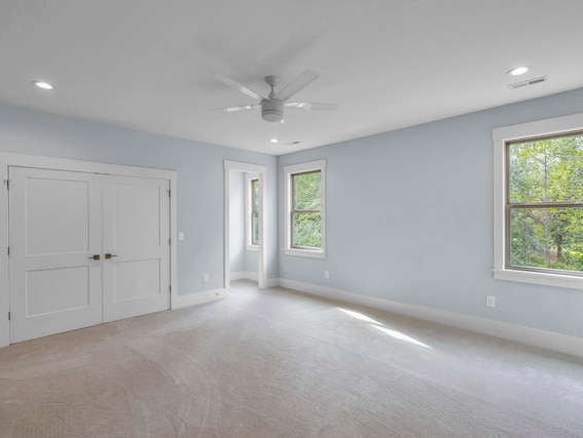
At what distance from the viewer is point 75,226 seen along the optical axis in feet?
12.8

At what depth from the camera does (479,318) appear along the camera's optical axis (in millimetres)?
3699

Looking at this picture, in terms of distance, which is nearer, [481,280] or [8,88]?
[8,88]

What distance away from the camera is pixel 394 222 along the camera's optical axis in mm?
4521

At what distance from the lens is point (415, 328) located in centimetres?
384

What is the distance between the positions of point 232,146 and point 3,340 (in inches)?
152

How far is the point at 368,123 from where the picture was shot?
165 inches

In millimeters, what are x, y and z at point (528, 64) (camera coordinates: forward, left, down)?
(2543, -1956, -1278)

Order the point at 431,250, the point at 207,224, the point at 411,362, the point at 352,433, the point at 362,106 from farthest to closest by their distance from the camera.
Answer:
the point at 207,224 > the point at 431,250 > the point at 362,106 > the point at 411,362 > the point at 352,433

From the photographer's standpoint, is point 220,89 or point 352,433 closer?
point 352,433

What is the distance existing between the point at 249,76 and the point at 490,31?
1.83 meters

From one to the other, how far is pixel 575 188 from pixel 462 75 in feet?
5.66

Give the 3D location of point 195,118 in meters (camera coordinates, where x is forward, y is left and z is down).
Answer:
(3.89, 1.20, -1.25)

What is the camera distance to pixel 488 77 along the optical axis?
110 inches

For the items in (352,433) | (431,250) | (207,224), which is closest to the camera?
(352,433)

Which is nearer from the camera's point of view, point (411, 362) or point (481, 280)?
point (411, 362)

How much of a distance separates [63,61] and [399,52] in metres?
2.63

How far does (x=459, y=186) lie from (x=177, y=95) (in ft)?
11.3

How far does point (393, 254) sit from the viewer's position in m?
4.53

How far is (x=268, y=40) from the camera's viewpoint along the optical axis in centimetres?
219

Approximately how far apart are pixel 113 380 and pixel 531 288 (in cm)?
423

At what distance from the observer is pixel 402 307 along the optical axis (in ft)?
14.5

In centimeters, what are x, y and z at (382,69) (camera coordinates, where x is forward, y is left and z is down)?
(263, -77, -127)
